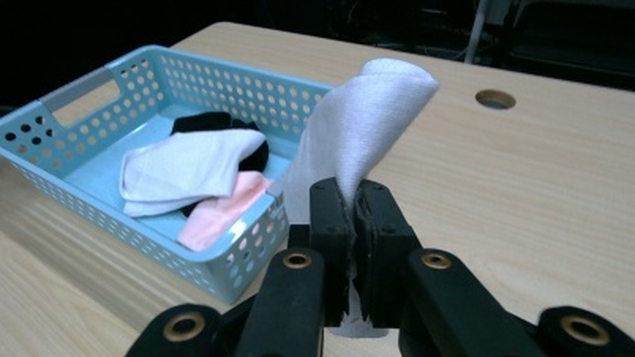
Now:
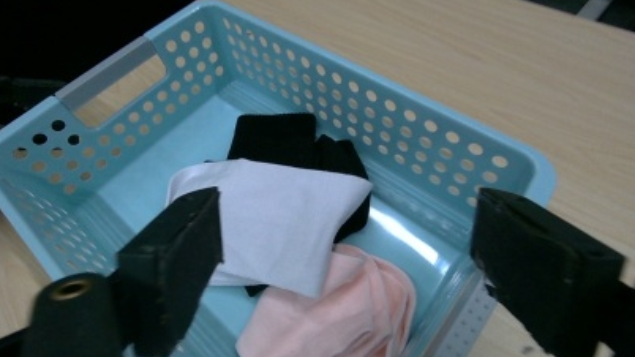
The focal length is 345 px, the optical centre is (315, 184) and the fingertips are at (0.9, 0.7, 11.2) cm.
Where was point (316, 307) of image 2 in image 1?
[230, 208]
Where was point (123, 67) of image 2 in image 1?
[90, 85]
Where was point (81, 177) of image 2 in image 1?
[52, 164]
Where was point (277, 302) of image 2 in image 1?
[203, 209]
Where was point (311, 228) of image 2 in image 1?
[224, 159]
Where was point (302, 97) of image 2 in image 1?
[219, 101]
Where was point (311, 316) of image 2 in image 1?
[227, 214]
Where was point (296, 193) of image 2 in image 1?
[213, 144]
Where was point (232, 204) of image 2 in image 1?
[171, 158]
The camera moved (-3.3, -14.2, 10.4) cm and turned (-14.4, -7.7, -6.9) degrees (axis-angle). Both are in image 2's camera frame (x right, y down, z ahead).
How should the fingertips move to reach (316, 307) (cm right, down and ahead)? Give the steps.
Same point in image 1: (230, 208)
Lens distortion: small
With the camera's turn undone = (230, 208) rotated by (14.4, 7.7, 6.9) degrees = (280, 113)
Disparity in y = 113 − 307 = -194 px
Pixels from centre = 113 − 184 = -71 px
Depth = (focal length × move down − pixels from centre × move ahead) ÷ disparity = (345 × (-14.2) − (-71) × 10.4) ÷ (-194) = (-4899 − (-738.4)) ÷ (-194) = -4160.6 ÷ (-194) = 21.4 cm
Right of the camera = (x − centre x) × depth ÷ focal length = (316 − 315) × 21.4 ÷ 345 = 0.1 cm
Down from the camera = (y − centre y) × depth ÷ focal length = (307 − 184) × 21.4 ÷ 345 = 7.6 cm
Offset = (right, down, depth) − fingertips = (0.1, 7.6, 21.4) − (0.9, 0.7, 11.2) = (-0.8, 6.9, 10.2) cm
Is that point where the fingertips would close? no
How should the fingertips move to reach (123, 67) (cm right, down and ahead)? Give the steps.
Same point in image 1: (90, 85)
Lens distortion: small
With the camera's turn undone = (90, 85) rotated by (14.4, 7.7, 6.9) degrees = (148, -32)
Disparity in y = -32 − 67 = -99 px
Pixels from centre = -32 − 184 = -216 px
Depth = (focal length × move down − pixels from centre × move ahead) ÷ disparity = (345 × (-14.2) − (-216) × 10.4) ÷ (-99) = (-4899 − (-2246.4)) ÷ (-99) = -2652.6 ÷ (-99) = 26.8 cm
Right of the camera = (x − centre x) × depth ÷ focal length = (123 − 315) × 26.8 ÷ 345 = -14.9 cm
Down from the camera = (y − centre y) × depth ÷ focal length = (67 − 184) × 26.8 ÷ 345 = -9.1 cm
Offset = (right, down, depth) − fingertips = (-14.9, -9.1, 26.8) − (0.9, 0.7, 11.2) = (-15.8, -9.8, 15.6) cm
Is that point where the fingertips would close? no
